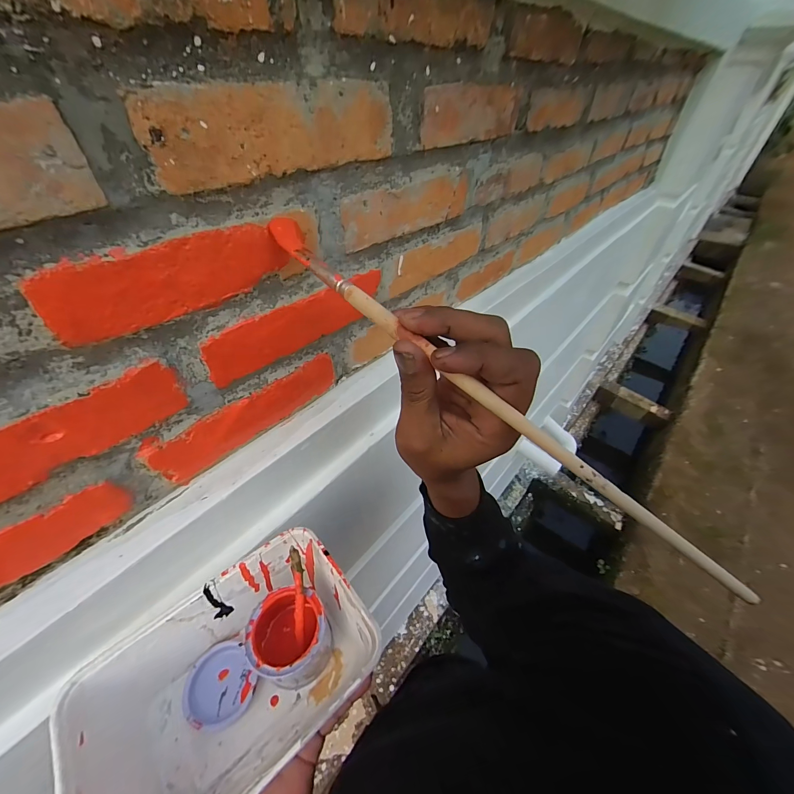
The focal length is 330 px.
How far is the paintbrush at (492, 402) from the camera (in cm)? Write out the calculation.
Edges: (273, 218), (748, 602)
Actual size across the line of sight ≈ 34.6 cm
Size in the image = √((748 − 273)² + (602 − 218)²) = 611 px
Distance from the camera = focal length × actual size ÷ size in the image = 330 × 34.6 ÷ 611 = 18.7 cm
